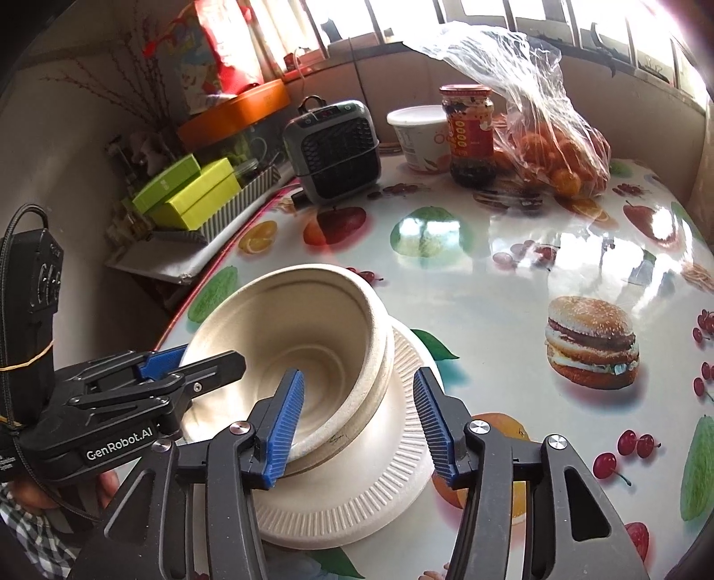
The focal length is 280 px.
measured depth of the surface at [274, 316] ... 18.3 centimetres.
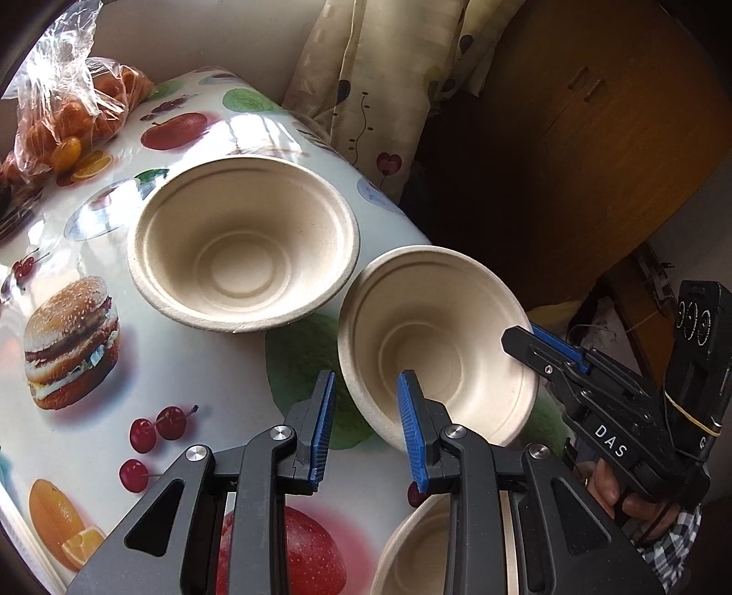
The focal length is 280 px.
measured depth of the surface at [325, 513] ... 12.3 centimetres.
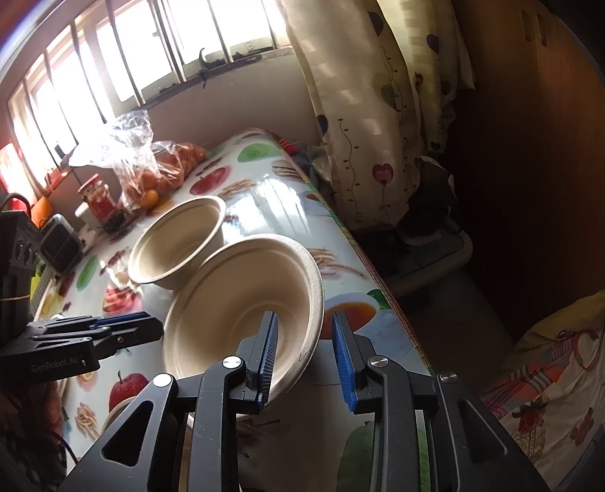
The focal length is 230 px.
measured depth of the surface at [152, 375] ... 16.9 centimetres.
